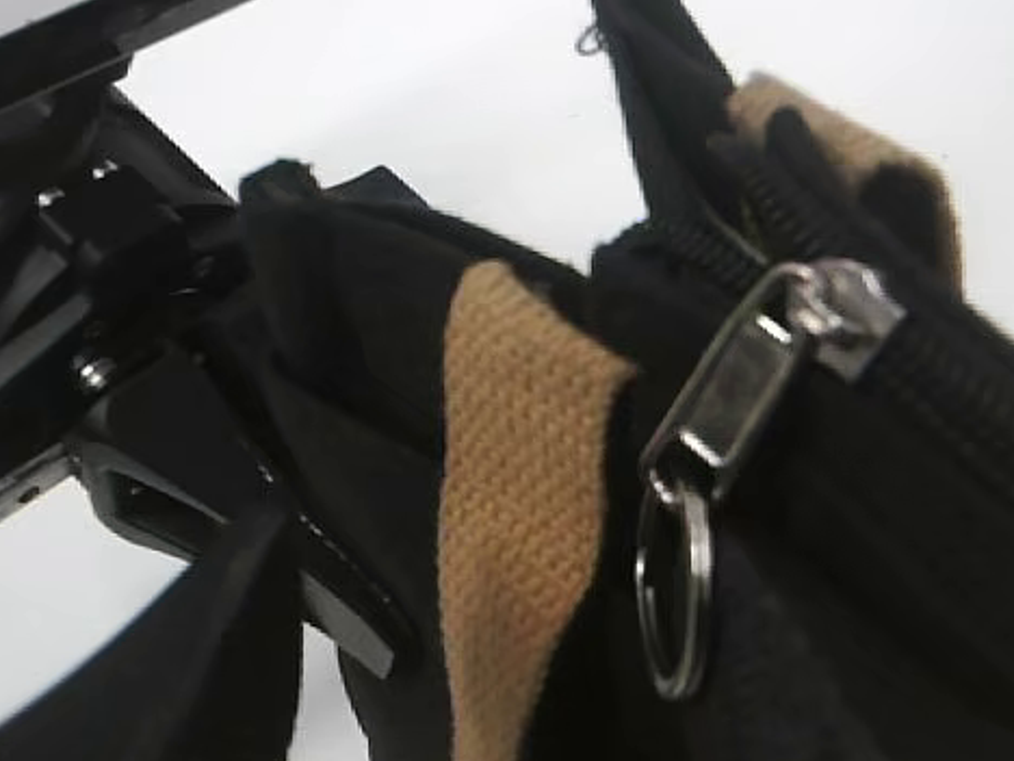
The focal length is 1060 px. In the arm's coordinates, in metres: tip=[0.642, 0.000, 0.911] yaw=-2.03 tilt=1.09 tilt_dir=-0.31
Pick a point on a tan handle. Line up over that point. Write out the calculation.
Tan handle: pixel (512, 519)
Going straight down, the gripper lands at: (522, 637)
Offset right in the picture ≈ 0.001 m
Offset up in the picture ≈ 0.013 m
Picture right, in the arm's axes = (cos(yaw), sin(yaw)) = (cos(-2.03), sin(-2.03)) = (-0.443, -0.896)
Picture up, in the arm's axes = (-sin(yaw), cos(yaw)) = (0.896, -0.443)
Move = offset right × picture right + offset up × picture up = 0.001 × (-0.443, -0.896) + 0.013 × (0.896, -0.443) = (0.011, -0.007) m
Target = tip + move = (0.642, 0.000) + (0.011, -0.007) = (0.653, -0.007) m
Distance to move = √(0.011² + (-0.007)²) = 0.013 m
Lined up already (within 0.02 m)? 0.013 < 0.02, so yes
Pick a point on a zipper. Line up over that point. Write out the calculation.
Zipper: pixel (761, 373)
Going straight down, the gripper lands at: (522, 637)
Offset right in the picture ≈ 0.034 m
Offset up in the picture ≈ 0.011 m
Picture right, in the arm's axes = (cos(yaw), sin(yaw)) = (cos(-2.03), sin(-2.03)) = (-0.443, -0.896)
Picture up, in the arm's axes = (-sin(yaw), cos(yaw)) = (0.896, -0.443)
Move = offset right × picture right + offset up × picture up = 0.034 × (-0.443, -0.896) + 0.011 × (0.896, -0.443) = (-0.005, -0.035) m
Target = tip + move = (0.642, 0.000) + (-0.005, -0.035) = (0.637, -0.035) m
Distance to move = √((-0.005)² + (-0.035)²) = 0.035 m
Lined up already (within 0.02 m)? 0.035 ≥ 0.02, so no
